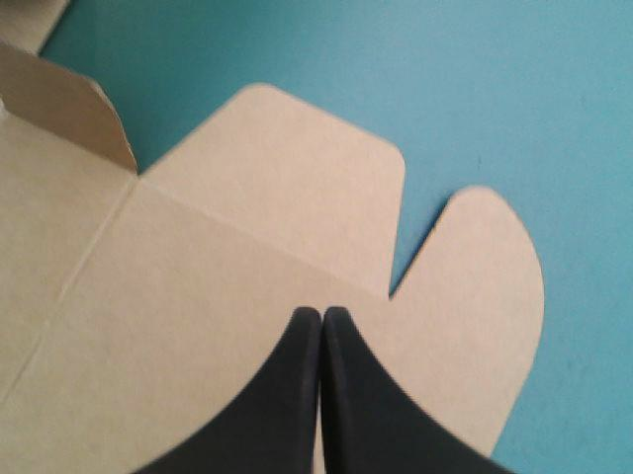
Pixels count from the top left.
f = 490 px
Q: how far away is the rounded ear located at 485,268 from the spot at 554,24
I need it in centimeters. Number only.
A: 18.3
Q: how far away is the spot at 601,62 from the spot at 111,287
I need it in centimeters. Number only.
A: 36.7
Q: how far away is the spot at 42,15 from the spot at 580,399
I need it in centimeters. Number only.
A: 43.3
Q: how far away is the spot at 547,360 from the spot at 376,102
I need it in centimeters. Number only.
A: 20.4
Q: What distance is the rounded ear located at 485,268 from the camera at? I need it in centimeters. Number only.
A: 32.5
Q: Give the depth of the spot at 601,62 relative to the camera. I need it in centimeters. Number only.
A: 34.9
